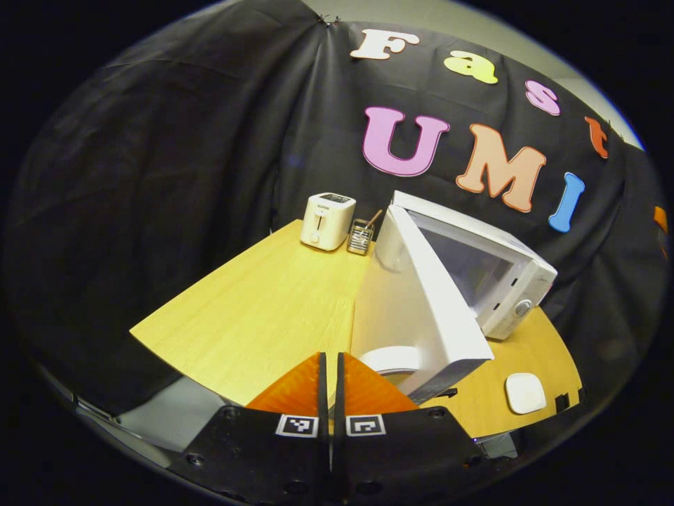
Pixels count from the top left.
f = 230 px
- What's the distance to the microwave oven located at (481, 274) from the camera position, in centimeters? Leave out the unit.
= 48.0
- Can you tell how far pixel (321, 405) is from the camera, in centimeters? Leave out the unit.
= 7.9
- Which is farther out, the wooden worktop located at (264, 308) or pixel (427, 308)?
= wooden worktop located at (264, 308)
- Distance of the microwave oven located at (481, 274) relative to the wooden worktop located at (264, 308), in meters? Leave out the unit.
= 0.512
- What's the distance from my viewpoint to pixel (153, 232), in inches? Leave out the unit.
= 17.1
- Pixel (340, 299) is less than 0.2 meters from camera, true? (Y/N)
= N
